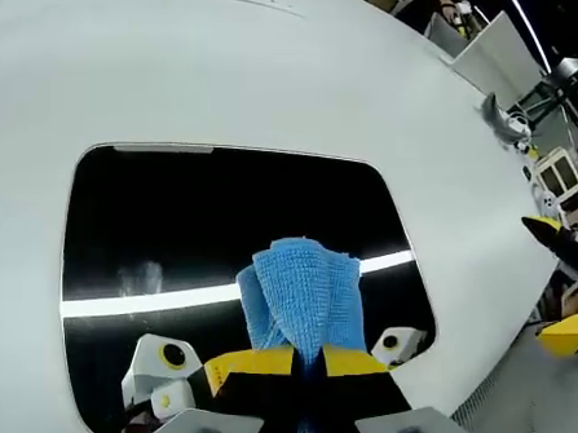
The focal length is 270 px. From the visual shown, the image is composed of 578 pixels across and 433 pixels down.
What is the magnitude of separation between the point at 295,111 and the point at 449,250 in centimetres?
19.5

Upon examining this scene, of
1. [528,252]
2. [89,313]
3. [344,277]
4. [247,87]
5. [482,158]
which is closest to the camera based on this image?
[89,313]

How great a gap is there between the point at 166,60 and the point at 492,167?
1.845ft

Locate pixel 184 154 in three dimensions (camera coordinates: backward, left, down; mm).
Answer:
(-161, 66, -40)

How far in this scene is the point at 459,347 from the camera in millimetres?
182

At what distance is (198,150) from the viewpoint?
167mm

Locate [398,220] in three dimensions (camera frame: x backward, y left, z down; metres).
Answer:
(-0.216, -0.091, 0.002)

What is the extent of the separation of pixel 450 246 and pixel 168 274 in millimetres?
247

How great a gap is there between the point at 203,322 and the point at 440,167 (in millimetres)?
319

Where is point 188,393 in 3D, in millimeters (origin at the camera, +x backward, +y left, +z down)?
(-92, 44, 73)

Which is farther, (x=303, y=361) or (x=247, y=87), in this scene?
(x=247, y=87)

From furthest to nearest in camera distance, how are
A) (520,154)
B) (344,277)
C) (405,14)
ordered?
(405,14) > (520,154) > (344,277)

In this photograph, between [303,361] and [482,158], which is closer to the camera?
[303,361]

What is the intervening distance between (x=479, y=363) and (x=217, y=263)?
0.803ft

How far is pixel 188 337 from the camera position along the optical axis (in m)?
0.112

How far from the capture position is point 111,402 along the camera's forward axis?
81mm

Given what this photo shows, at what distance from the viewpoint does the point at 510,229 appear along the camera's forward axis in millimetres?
341

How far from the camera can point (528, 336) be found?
8.72 inches

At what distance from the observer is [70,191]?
11.8 centimetres

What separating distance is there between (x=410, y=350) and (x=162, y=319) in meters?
0.155

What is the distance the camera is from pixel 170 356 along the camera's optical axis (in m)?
0.105

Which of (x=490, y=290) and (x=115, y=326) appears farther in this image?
(x=490, y=290)

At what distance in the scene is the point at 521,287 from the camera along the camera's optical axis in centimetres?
27.8
